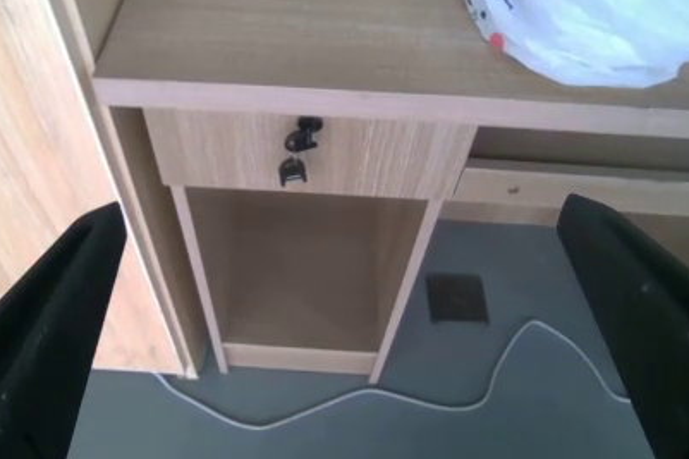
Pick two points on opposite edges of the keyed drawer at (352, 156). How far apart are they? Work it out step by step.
Real size ≈ 27.4 cm
Opposite edges: (153, 147), (464, 162)
Size in pixels = √((464 − 153)² + (162 − 147)²) = 311 px
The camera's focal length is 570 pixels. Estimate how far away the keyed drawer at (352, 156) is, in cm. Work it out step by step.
Distance from the camera = focal length × real size / size in pixels = 570 × 27.4 / 311 = 50.2 cm
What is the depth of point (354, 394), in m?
0.997
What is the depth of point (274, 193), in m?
1.093
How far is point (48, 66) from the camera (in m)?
0.416
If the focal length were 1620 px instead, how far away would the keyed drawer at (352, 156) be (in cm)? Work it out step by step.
Distance from the camera = focal length × real size / size in pixels = 1620 × 27.4 / 311 = 142.7 cm
